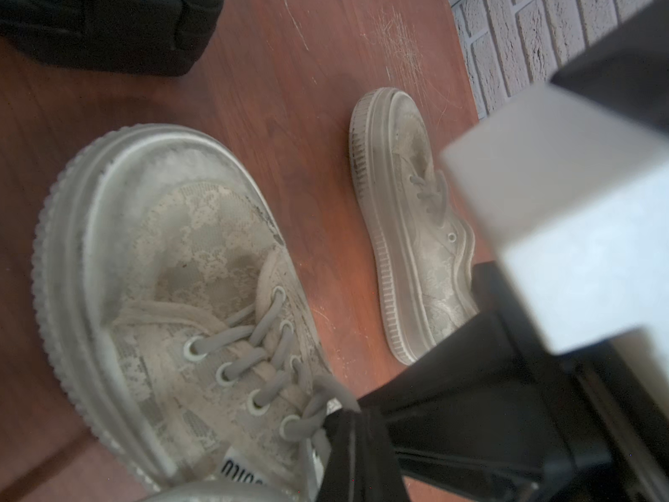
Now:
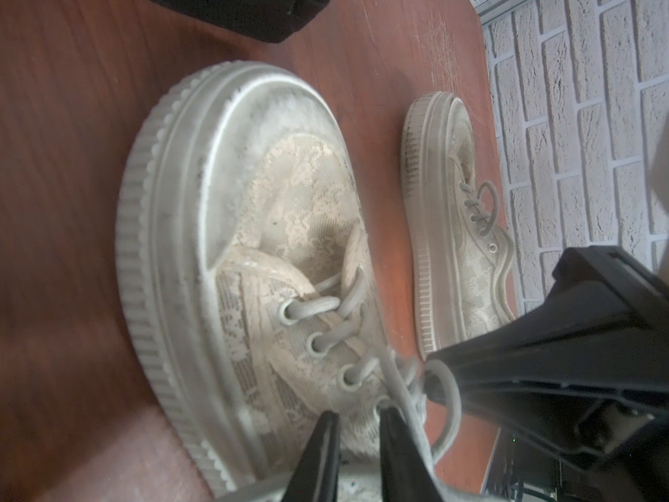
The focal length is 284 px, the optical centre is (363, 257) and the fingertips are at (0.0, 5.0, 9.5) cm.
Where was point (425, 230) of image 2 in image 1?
[381, 229]
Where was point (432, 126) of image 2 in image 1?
[374, 125]
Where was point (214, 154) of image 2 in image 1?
[92, 225]
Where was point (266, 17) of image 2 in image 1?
[152, 58]
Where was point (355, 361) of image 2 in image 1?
[262, 386]
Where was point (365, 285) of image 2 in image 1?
[286, 307]
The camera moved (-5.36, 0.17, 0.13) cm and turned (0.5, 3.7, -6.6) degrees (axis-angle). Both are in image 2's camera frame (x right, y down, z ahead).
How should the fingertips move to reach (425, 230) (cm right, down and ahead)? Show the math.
In image 1: (381, 229)
Lens distortion: small
Without the rotation = (381, 229) rotated by (-0.5, -3.7, 6.6) degrees = (366, 233)
Disparity in x = 366 - 425 = -59 px
Pixels from centre = 366 - 363 = 3 px
Depth = (focal length * move right - pixels from centre * move ahead) / disparity = (284 * (-5.36) - 3 * 0.13) / (-59) = (-1522.24 - 0.39) / (-59) = -1522.63 / (-59) = 25.8 cm
Right of the camera ≈ 5.7 cm
Down from the camera ≈ -2.3 cm
Offset = (right, down, depth) - fingertips = (5.7, -2.3, 25.8) - (0.0, 5.0, 9.5) = (5.7, -7.3, 16.3) cm
Between the fingers? no
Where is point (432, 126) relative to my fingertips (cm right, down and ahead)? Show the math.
In image 1: (374, 125)
Lens distortion: small
Without the rotation = (374, 125) rotated by (-0.5, -3.7, 6.6) degrees = (371, 129)
Disparity in x = 371 - 432 = -61 px
Pixels from centre = 371 - 363 = 8 px
Depth = (focal length * move right - pixels from centre * move ahead) / disparity = (284 * (-5.36) - 8 * 0.13) / (-61) = (-1522.24 - 1.04) / (-61) = -1523.28 / (-61) = 25.0 cm
Right of the camera ≈ 6.1 cm
Down from the camera ≈ -10.8 cm
Offset = (right, down, depth) - fingertips = (6.1, -10.8, 25.0) - (0.0, 5.0, 9.5) = (6.1, -15.8, 15.5) cm
Between the fingers? no
